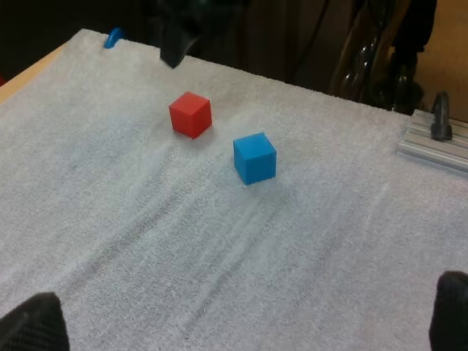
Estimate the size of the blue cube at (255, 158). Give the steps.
Actual size: about 5.4 cm
Opposite edges: (249, 136), (261, 180)
Apparent size = sqrt((261 - 249)^2 + (180 - 136)^2) = 46 px
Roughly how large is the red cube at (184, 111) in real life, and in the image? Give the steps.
Actual size: about 6.0 cm
Opposite edges: (170, 105), (211, 123)
Apparent size = sqrt((211 - 170)^2 + (123 - 105)^2) = 45 px
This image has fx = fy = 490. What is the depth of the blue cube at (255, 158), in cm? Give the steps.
Depth = focal length * actual size / apparent size = 490 * 5.4 / 46 = 57.5 cm
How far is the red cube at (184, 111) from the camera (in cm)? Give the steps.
Depth = focal length * actual size / apparent size = 490 * 6.0 / 45 = 65.3 cm
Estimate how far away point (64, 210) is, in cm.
57.7
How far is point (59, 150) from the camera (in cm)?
65.5
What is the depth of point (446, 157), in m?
0.582
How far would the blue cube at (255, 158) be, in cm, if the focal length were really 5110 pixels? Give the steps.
Depth = focal length * actual size / apparent size = 5110 * 5.4 / 46 = 599.9 cm
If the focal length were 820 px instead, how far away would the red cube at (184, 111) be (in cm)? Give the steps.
Depth = focal length * actual size / apparent size = 820 * 6.0 / 45 = 109.3 cm
